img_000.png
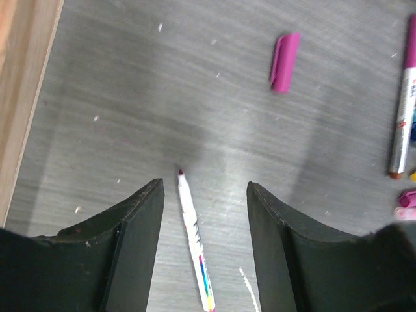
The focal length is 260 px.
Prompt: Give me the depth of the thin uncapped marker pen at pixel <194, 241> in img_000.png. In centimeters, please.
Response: approx. 20.5 centimetres

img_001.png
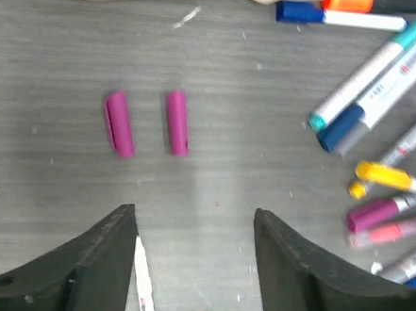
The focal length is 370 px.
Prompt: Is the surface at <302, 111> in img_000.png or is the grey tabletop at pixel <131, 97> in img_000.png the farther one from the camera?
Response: the surface at <302, 111> in img_000.png

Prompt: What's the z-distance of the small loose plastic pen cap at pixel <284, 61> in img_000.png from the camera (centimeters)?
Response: approx. 18.2 centimetres

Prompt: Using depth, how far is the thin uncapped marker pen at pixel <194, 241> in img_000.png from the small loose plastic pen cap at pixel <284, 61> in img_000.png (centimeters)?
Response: approx. 15.3 centimetres

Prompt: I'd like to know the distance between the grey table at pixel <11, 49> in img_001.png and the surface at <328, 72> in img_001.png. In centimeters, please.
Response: approx. 22.2 centimetres

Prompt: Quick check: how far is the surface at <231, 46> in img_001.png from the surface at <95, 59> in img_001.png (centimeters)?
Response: approx. 9.5 centimetres

